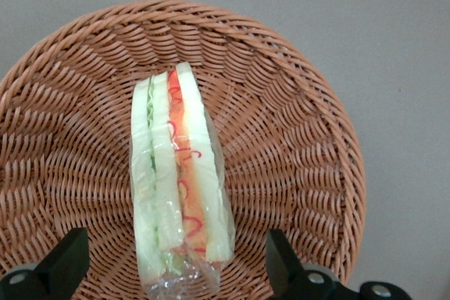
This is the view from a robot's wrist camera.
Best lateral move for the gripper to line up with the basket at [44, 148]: left.
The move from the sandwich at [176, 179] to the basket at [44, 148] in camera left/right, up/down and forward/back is 4.7 inches left, 0.5 inches up and 3.6 inches forward.
